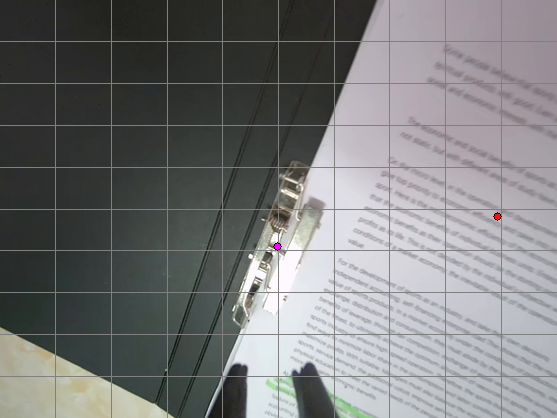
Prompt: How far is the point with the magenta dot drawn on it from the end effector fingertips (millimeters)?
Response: approximately 88 mm

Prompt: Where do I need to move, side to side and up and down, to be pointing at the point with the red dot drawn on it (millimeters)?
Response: right: 118 mm / up: 14 mm

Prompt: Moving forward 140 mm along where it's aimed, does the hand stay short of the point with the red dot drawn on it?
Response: no

